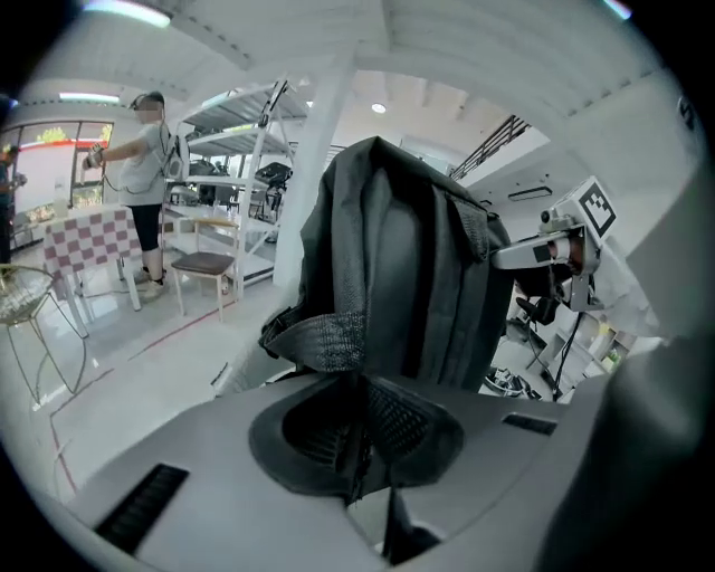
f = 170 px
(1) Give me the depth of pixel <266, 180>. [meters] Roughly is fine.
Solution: around 1.22 meters
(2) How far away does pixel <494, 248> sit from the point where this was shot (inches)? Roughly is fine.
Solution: around 6 inches
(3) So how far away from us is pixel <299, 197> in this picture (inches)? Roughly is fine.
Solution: around 57 inches
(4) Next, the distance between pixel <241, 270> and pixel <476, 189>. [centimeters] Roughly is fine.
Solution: around 513 centimeters
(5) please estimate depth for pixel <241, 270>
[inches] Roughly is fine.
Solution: around 53 inches
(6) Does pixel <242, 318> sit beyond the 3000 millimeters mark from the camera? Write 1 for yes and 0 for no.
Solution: 0
